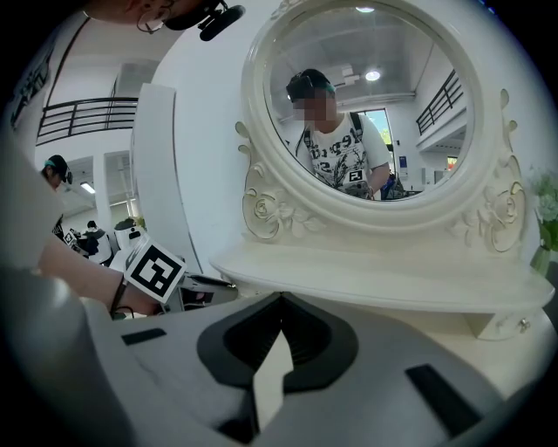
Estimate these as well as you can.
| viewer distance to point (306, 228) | 272 mm |
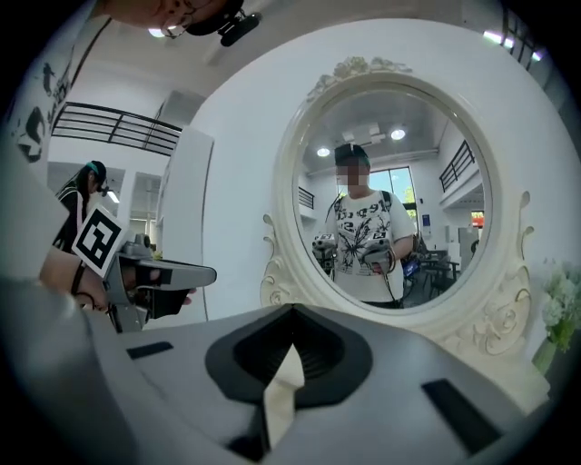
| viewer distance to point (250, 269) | 511 mm |
